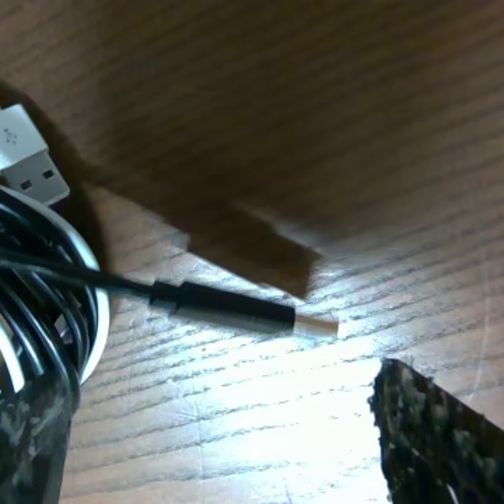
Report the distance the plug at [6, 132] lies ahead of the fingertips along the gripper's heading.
4.3cm
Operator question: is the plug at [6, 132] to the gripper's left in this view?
yes
